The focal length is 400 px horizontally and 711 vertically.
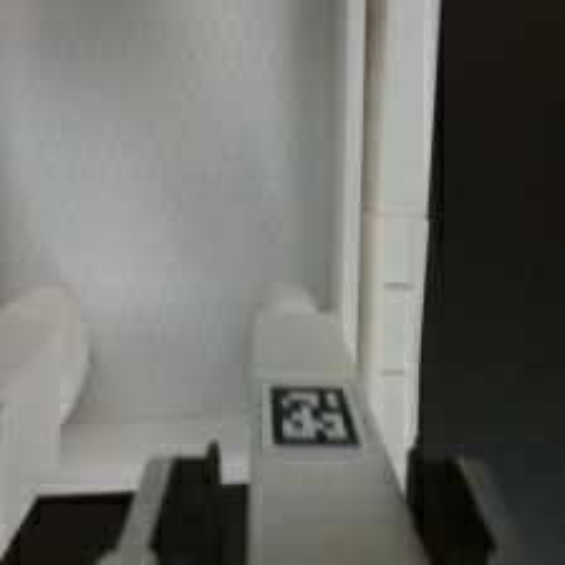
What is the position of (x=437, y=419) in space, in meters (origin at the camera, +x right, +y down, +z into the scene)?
(0.073, 0.039, 0.194)

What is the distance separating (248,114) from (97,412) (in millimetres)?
99

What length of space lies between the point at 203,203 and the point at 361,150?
0.068 metres

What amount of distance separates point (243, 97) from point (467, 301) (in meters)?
0.117

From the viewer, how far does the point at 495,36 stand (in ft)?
0.586

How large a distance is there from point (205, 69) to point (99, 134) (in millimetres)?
46

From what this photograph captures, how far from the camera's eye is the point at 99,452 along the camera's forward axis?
16.0 centimetres

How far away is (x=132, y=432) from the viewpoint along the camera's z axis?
171 millimetres

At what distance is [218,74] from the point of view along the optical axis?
16.6cm

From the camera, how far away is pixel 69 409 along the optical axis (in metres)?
0.155

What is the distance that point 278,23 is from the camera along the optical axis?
6.55 inches

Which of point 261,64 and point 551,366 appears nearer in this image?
point 261,64

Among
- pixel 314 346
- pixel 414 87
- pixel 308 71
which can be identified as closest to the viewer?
pixel 314 346

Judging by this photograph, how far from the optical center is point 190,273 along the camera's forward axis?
0.570 feet

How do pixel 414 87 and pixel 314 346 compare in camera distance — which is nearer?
pixel 314 346

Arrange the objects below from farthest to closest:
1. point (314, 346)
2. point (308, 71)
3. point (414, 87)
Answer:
point (308, 71), point (414, 87), point (314, 346)

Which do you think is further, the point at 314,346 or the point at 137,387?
the point at 137,387

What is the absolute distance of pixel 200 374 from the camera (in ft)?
0.587

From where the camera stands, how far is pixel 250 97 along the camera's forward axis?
0.552ft

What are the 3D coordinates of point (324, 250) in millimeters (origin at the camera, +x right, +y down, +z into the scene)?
(17, -7, 178)

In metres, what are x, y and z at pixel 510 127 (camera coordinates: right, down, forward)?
(0.103, -0.039, 0.184)

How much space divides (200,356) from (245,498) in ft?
0.148

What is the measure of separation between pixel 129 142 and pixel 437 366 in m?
0.150
